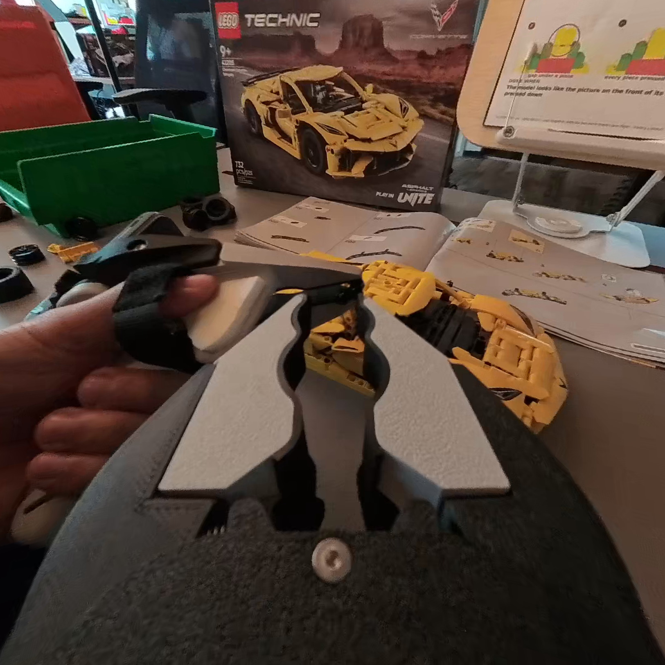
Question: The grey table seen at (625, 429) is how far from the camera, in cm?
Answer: 23.9 centimeters.

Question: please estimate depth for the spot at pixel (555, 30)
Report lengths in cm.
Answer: 36.3 centimeters.

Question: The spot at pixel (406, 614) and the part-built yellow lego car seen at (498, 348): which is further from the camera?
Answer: The part-built yellow lego car seen at (498, 348).

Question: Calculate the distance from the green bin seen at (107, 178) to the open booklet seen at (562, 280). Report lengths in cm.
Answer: 61.2 centimeters.

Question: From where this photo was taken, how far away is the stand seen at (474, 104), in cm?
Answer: 41.7 centimeters.

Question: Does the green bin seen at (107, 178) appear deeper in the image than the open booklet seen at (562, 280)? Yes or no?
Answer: Yes.

